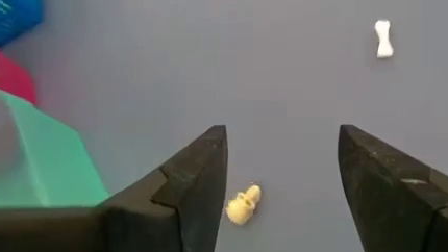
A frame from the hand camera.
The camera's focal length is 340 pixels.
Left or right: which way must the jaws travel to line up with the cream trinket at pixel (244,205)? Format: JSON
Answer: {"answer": "left"}
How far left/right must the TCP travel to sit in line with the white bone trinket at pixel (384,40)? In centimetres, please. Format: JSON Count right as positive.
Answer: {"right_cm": 7.6}
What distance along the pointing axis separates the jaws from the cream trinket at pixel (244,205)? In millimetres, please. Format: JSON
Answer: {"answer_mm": 68}
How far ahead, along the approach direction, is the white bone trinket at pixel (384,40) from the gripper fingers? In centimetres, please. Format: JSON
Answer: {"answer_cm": 12.0}
